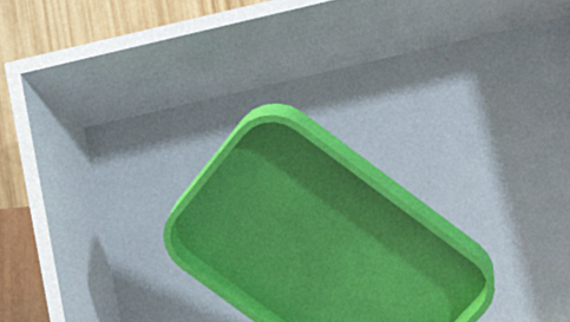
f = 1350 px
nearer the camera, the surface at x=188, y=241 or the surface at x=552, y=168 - The surface at x=188, y=241
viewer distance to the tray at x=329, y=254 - 765 mm
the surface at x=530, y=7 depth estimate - 872 mm
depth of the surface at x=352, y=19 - 806 mm
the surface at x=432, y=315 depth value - 772 mm
